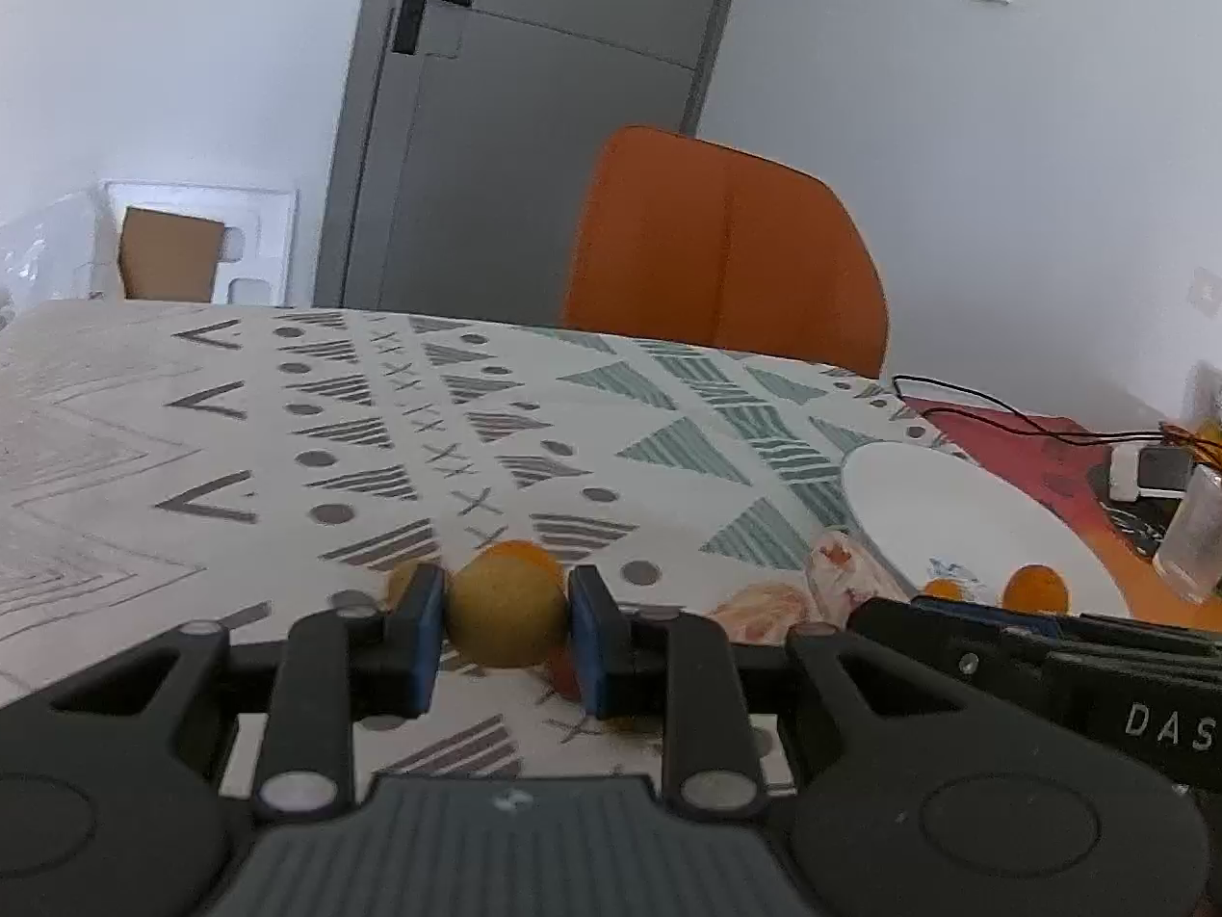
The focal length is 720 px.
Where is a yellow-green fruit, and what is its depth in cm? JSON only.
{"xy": [504, 601], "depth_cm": 13.0}
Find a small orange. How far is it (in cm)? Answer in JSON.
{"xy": [1038, 588], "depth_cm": 29.2}
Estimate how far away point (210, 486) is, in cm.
28.6
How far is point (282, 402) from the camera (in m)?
0.362
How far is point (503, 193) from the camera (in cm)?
168.0
